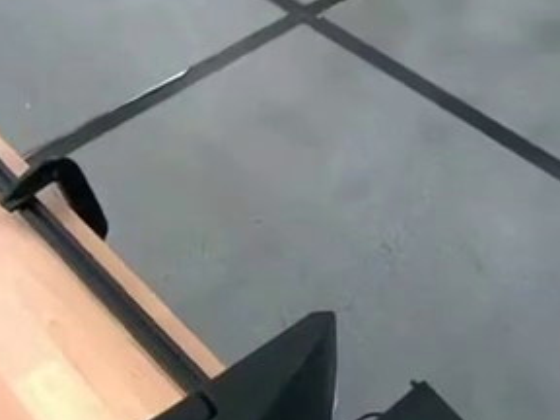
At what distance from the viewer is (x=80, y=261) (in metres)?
0.648

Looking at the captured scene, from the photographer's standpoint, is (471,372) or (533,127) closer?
(471,372)

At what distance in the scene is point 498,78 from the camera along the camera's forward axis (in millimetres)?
2067

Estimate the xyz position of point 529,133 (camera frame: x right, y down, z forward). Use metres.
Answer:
(0.786, -0.245, 1.894)

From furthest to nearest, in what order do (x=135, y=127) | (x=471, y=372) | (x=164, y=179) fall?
(x=135, y=127) → (x=164, y=179) → (x=471, y=372)

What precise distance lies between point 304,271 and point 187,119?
678 millimetres

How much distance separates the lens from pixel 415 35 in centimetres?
224.2

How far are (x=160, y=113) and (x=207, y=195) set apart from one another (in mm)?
383

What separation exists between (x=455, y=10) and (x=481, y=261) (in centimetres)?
116.0

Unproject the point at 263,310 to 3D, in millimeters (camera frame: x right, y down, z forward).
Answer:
(-34, 245, 1575)

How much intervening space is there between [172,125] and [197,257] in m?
0.515

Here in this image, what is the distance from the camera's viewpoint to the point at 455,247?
1.641m

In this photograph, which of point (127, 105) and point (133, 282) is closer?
point (133, 282)

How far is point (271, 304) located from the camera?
158.5 centimetres

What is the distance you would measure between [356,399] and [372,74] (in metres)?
1.146

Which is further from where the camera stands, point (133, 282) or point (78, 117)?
point (78, 117)

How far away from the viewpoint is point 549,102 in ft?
6.491

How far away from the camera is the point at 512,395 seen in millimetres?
1363

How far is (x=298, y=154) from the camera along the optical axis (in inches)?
75.22

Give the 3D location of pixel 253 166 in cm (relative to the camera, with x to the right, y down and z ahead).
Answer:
(-6.7, -12.6, 188.9)

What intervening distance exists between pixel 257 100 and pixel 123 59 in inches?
19.47

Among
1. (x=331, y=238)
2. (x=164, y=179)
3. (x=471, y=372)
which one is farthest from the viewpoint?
(x=164, y=179)

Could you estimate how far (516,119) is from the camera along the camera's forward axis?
6.353ft
